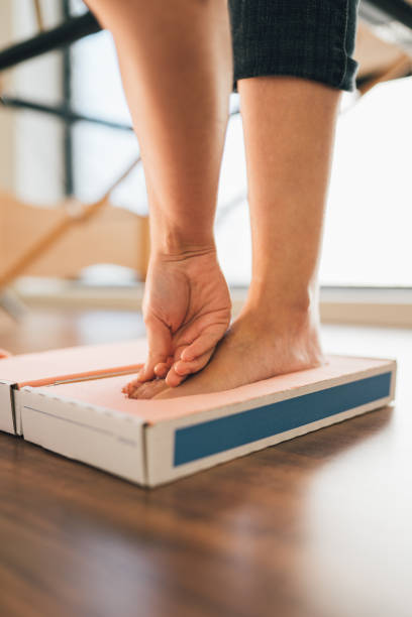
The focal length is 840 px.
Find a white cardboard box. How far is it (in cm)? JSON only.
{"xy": [199, 419], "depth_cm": 68.1}
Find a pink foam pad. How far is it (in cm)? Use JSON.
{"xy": [205, 401], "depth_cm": 71.8}
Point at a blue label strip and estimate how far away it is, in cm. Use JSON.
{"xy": [275, 417], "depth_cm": 75.4}
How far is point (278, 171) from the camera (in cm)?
84.0
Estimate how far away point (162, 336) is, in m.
0.806
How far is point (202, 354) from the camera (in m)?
0.795
